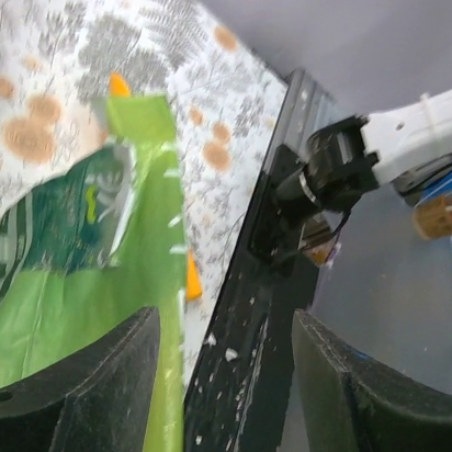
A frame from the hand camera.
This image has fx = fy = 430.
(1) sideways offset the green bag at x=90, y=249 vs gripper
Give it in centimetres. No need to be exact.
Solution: left by 8
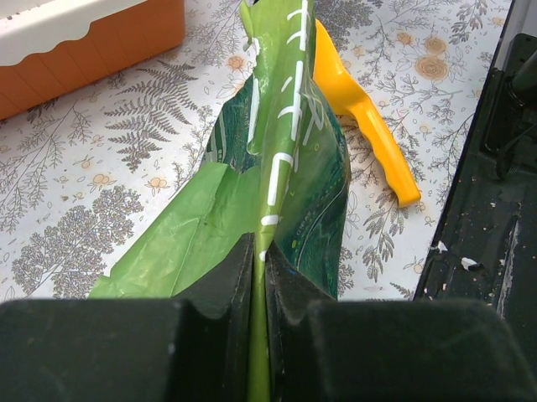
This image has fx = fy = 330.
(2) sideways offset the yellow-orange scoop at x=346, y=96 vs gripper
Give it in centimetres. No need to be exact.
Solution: right by 8
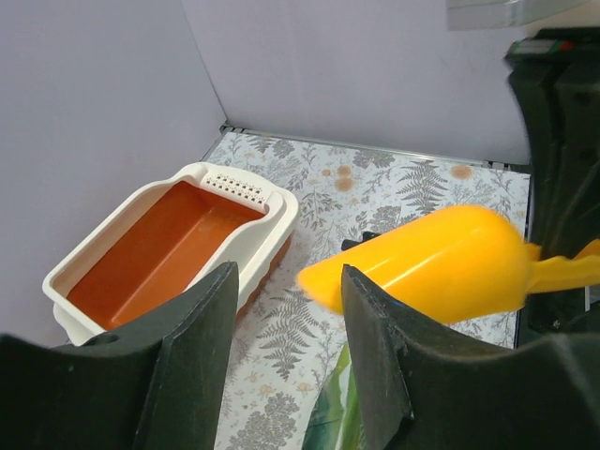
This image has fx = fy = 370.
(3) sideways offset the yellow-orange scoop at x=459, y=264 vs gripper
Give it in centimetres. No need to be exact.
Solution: right by 7
